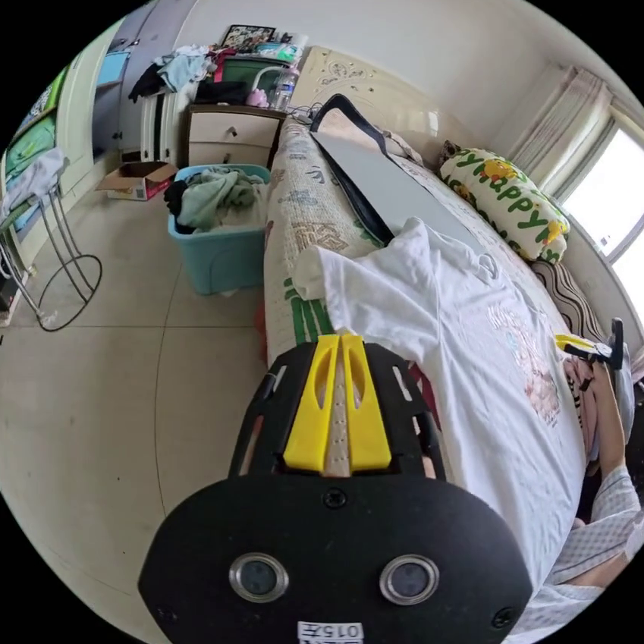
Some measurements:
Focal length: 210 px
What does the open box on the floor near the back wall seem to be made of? Cardboard
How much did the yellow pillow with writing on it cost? The photo doesn't show what the pillow cost, so I can't tell.
So how far away from us is the shirt located at x=459, y=354 in this picture? Report lengths in cm. Return JSON. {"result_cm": 21.8}
Say how far the spot at x=156, y=396 is from the spot at x=201, y=406. Report lengths in cm. Return JSON. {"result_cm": 15.0}
What's farther from the viewpoint: the spot at x=483, y=403 or the spot at x=299, y=170? Return JSON. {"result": "spot at x=299, y=170"}
Distance from the shirt located at x=459, y=354 to the spot at x=244, y=346? Report lengths in cm. Return JSON. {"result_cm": 62.9}
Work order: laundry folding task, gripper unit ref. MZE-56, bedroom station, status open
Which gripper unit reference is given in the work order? The gripper unit reference is MZE-56.
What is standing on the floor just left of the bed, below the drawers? It is a light blue tub filled with clothes or fabric.
